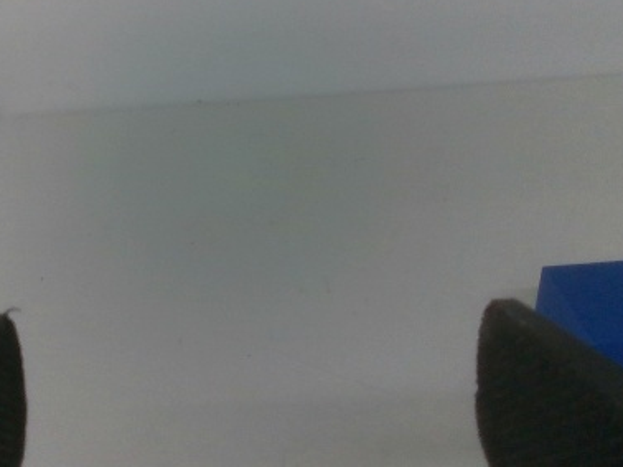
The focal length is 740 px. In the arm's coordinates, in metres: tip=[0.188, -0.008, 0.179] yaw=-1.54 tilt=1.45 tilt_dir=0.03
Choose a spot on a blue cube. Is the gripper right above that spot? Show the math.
Blue cube: pixel (615, 301)
Going straight down, the gripper lands: below the picture
Error right in the picture: about 0.146 m
Error up in the picture: about 0.145 m
Picture right, in the arm's axes = (cos(yaw), sin(yaw)) = (cos(-1.54), sin(-1.54)) = (0.031, -1.000)
Picture up, in the arm's axes = (-sin(yaw), cos(yaw)) = (1.000, 0.031)
Move = error right * picture right + error up * picture up = 0.146 * (0.031, -1.000) + 0.145 * (1.000, 0.031) = (0.150, -0.142) m
Target = tip + move = (0.188, -0.008) + (0.150, -0.142) = (0.338, -0.150) m
Distance to move = sqrt(0.150^2 + (-0.142)^2) = 0.207 m
Lined up (within 0.02 m)? 0.207 >= 0.02, so no
